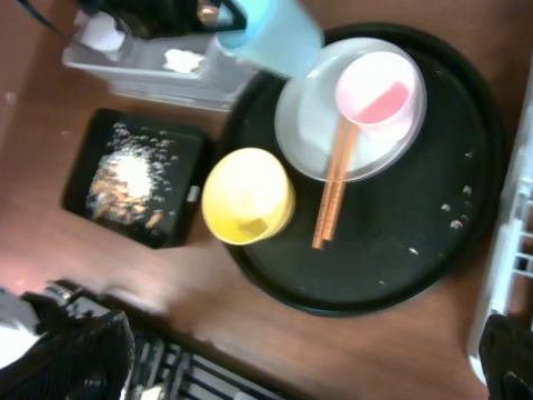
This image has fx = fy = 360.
For a narrow frame that holds only half the photo, left or right, which half should go in so the pink cup at (379, 81) is included?
right
If a box is put right beside the pink cup at (379, 81) on its right-hand side in the picture, is it horizontally closer to the light blue cup at (278, 43) than the pink cup at (379, 81) is?
no
